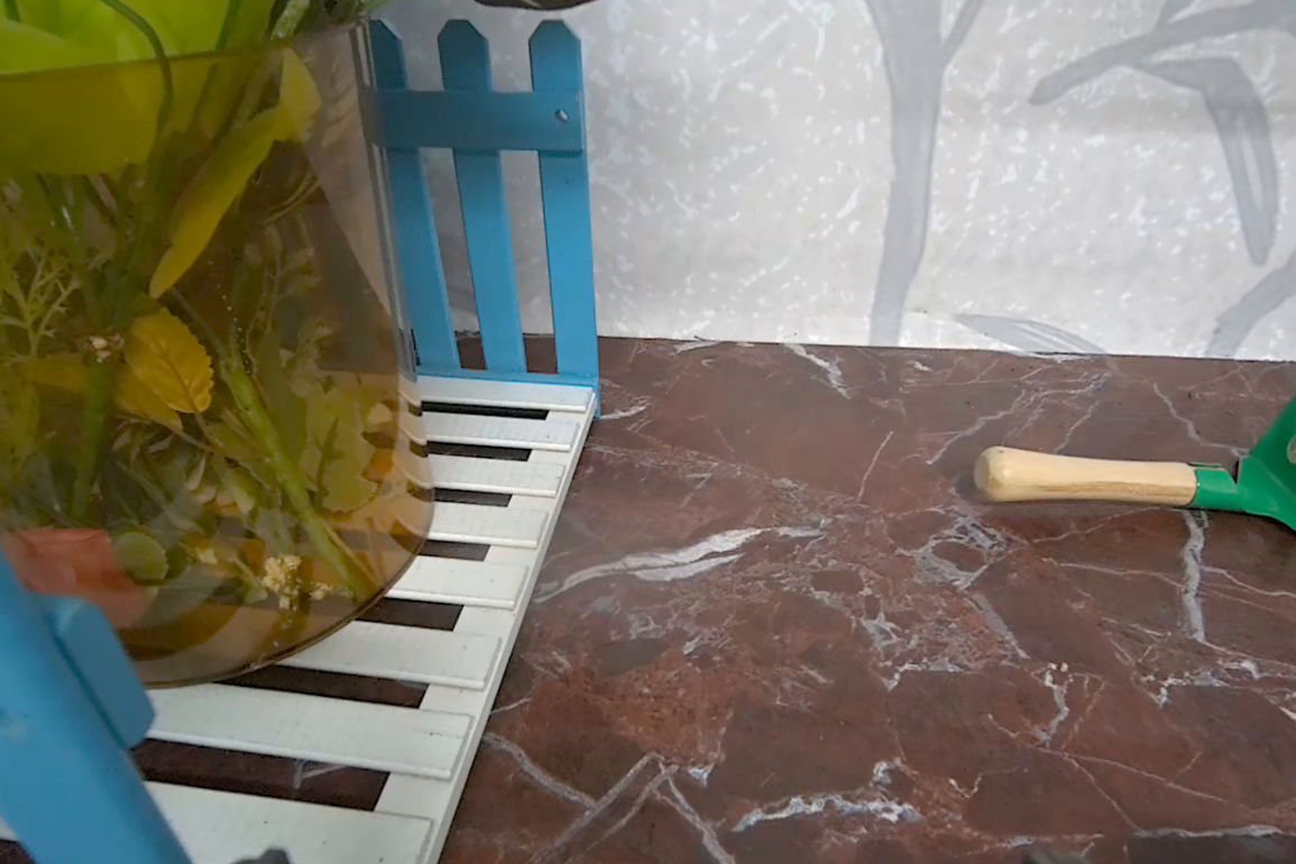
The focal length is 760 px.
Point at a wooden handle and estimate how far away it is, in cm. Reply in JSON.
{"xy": [1018, 474], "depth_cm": 31.4}
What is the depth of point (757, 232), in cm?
45.9
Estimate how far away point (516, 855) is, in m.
0.216
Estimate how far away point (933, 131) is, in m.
0.422
